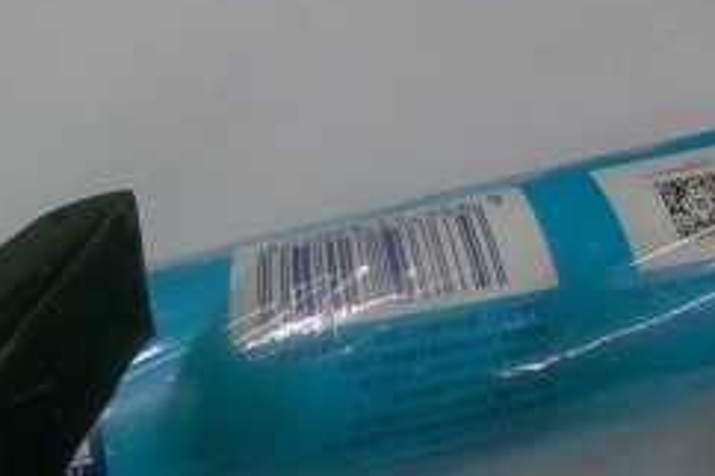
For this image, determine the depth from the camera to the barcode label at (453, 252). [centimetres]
12.4 cm
